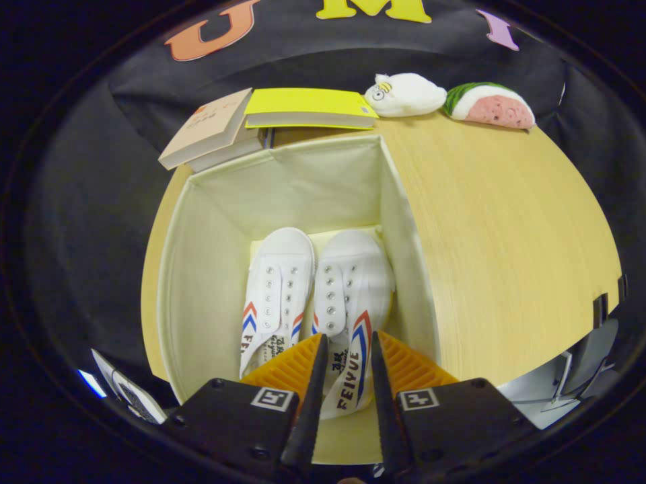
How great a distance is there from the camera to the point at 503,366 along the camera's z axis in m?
0.159

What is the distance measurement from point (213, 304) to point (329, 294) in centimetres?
12.7

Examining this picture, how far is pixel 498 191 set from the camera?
28.9 centimetres

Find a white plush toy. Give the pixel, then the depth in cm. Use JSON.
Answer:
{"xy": [404, 94], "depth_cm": 33.5}

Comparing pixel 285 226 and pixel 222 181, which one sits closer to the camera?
pixel 222 181

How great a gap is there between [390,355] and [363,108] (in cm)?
49.9

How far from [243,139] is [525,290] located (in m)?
0.553

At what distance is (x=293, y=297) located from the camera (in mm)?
228

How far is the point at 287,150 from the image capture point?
170mm

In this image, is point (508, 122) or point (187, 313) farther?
point (508, 122)

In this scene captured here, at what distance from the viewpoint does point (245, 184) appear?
206 mm

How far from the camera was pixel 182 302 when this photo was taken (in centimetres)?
16.1

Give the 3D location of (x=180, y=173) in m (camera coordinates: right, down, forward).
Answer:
(-0.445, -0.238, 0.523)

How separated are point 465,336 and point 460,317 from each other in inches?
1.20

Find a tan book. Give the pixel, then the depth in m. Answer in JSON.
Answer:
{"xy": [205, 128], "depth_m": 0.327}

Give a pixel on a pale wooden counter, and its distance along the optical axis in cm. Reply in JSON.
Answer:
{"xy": [508, 255], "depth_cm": 23.5}

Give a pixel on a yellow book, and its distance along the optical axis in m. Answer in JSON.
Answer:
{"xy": [309, 107], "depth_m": 0.342}

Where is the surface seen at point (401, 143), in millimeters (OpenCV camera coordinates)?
(154, -237, 384)

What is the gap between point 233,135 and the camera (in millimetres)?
321

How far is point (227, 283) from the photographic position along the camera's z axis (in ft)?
0.777

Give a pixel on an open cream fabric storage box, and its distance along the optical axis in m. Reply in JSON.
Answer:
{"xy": [293, 202], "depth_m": 0.237}

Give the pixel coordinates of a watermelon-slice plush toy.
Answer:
(491,104)

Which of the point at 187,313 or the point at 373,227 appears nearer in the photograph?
the point at 187,313
